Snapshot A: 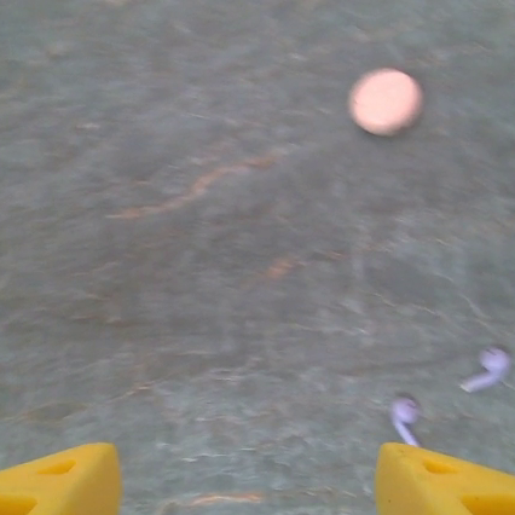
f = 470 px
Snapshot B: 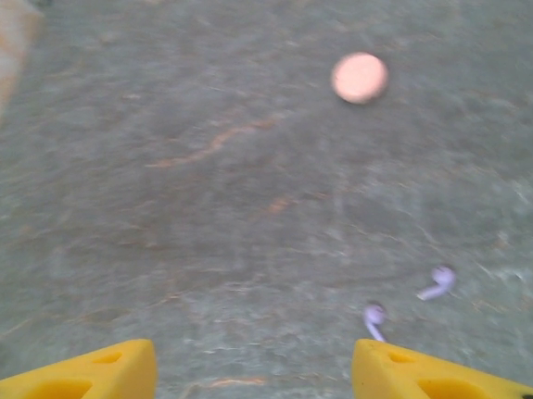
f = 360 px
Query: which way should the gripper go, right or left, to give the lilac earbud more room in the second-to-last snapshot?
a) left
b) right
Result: a)
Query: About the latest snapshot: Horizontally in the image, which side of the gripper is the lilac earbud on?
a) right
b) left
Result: a)
